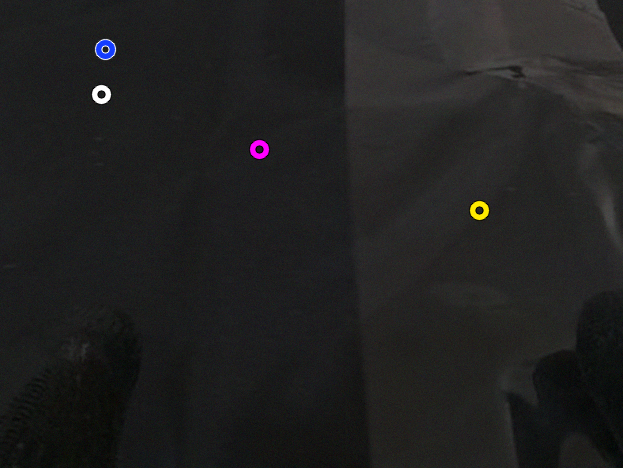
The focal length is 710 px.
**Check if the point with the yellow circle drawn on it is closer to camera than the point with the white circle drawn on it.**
yes

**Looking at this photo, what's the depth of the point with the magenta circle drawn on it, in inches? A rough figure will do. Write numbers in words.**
six inches

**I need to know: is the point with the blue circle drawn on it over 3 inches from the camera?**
yes

